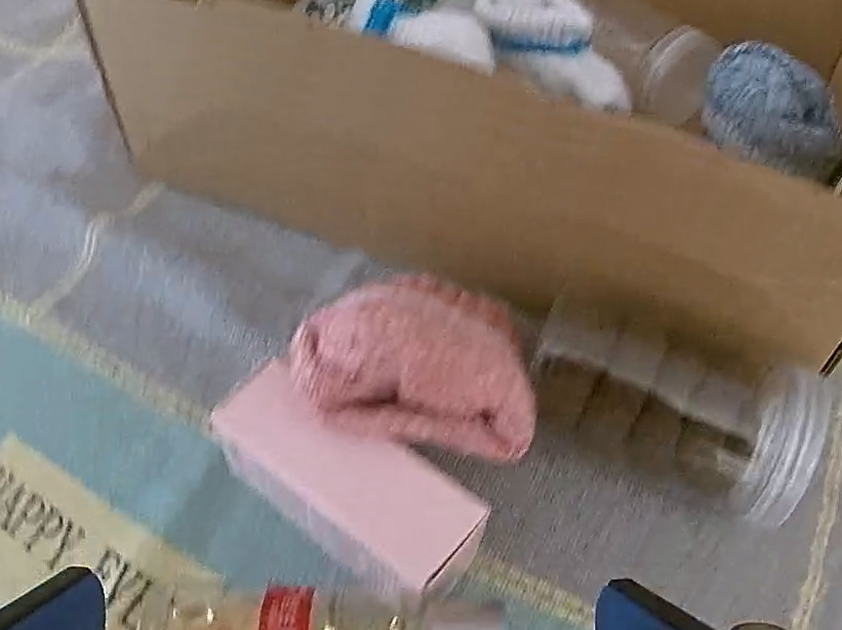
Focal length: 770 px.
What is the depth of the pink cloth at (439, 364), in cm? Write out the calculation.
Physical size ≈ 6.1 cm
Opposite edges: (294, 336), (530, 382)
Size in pixels = sqrt((530 - 294)^2 + (382 - 336)^2) = 240 px
Distance from the camera = focal length * physical size / size in pixels = 770 * 6.1 / 240 = 19.6 cm
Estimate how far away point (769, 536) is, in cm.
21.7
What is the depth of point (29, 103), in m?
0.35
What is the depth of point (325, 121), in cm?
22.6
